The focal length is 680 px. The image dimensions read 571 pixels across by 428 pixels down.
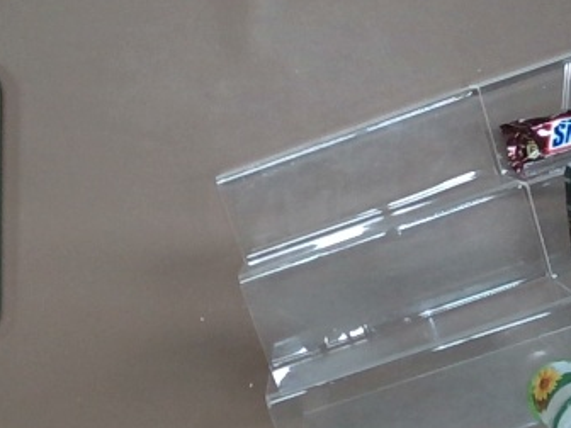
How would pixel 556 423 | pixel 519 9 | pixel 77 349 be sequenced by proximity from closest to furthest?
pixel 556 423 < pixel 519 9 < pixel 77 349

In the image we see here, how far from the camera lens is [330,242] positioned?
1.918 ft

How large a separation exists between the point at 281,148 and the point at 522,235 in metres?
0.223

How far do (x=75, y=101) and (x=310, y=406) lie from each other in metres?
0.332

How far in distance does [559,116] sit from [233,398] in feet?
1.210

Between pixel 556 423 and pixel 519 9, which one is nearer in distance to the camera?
pixel 556 423

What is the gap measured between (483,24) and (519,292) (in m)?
0.231

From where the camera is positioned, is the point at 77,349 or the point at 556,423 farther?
the point at 77,349

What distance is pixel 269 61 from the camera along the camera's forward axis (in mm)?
576

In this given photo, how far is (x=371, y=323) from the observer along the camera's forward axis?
59.8 centimetres

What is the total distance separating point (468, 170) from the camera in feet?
1.891

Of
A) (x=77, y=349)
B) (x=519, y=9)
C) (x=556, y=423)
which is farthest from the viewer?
(x=77, y=349)

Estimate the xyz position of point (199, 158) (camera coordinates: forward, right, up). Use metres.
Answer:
(0.589, -0.075, 0.048)

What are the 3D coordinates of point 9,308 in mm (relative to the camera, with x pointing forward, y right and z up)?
(617, -251, -86)

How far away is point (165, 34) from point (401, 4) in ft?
0.659

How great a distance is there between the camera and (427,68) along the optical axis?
0.570 m

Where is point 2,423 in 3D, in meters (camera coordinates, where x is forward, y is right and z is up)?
(0.635, -0.265, -0.197)

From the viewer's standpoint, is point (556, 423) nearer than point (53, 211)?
Yes

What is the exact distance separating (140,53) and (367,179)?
0.223 metres

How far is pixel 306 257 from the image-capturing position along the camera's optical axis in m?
0.588

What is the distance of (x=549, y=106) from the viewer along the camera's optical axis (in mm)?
568

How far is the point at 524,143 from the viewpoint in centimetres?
51.2

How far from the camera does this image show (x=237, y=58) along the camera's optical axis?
57.8 centimetres
